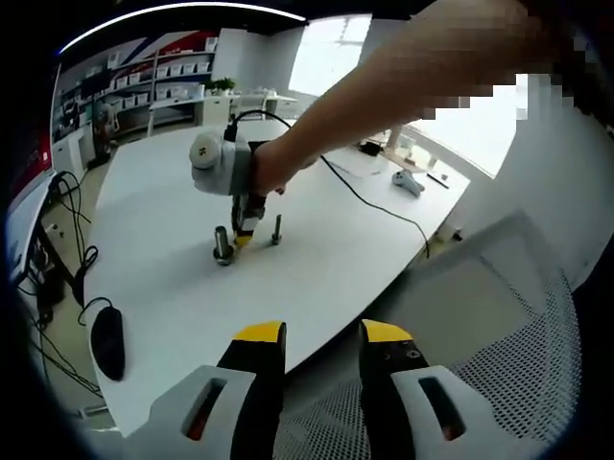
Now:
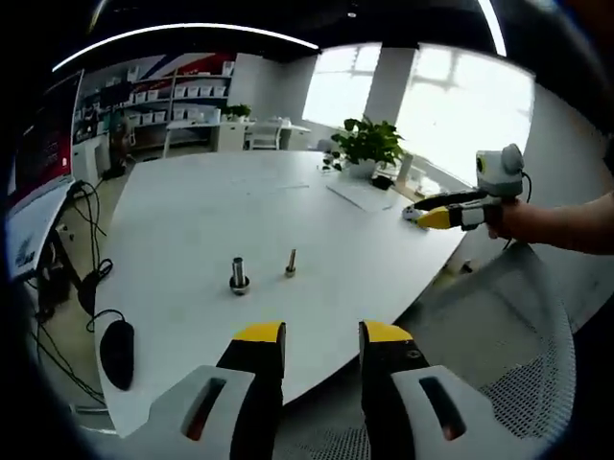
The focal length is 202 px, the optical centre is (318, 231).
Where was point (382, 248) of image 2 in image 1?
[371, 214]
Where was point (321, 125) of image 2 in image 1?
[309, 94]
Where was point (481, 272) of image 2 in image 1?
[470, 242]
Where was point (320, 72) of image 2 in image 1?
[308, 43]
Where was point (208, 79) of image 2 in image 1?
[191, 56]
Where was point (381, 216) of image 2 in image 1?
[370, 181]
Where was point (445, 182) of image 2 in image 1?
[435, 150]
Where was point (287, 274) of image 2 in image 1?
[273, 242]
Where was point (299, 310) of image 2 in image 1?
[286, 280]
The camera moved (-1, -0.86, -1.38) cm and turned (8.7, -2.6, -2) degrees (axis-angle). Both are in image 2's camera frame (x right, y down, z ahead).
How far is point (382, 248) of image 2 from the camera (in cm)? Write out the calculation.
In image 1: (371, 214)
Lens distortion: small
Without the rotation = (371, 214) rotated by (-8.7, 2.6, 2) degrees = (381, 247)
Shift in x = 381 - 382 = -1 px, too small to triangulate
Estimated depth ≈ 55.2 cm
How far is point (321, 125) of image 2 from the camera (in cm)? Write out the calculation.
In image 1: (309, 94)
Lens distortion: too large to triangulate
Estimated depth ≈ 376.6 cm
